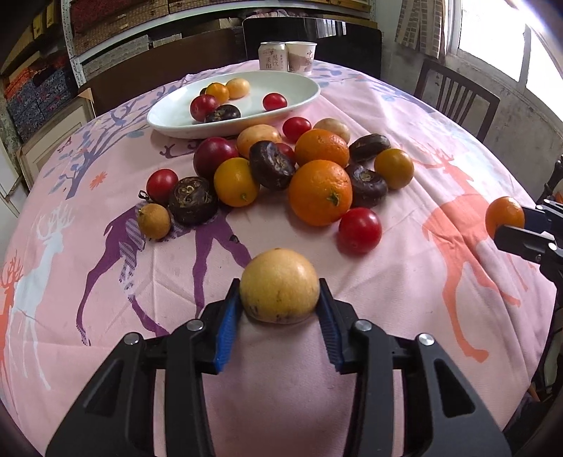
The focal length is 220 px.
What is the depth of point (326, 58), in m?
0.98
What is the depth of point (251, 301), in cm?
9.9
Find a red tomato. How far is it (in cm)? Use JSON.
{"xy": [358, 230], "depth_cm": 12.8}
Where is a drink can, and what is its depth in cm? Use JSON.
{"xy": [272, 56], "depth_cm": 35.3}
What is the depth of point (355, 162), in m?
0.20
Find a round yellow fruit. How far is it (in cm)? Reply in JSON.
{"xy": [277, 299], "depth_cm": 9.4}
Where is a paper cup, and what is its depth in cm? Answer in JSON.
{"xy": [302, 56], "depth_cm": 36.6}
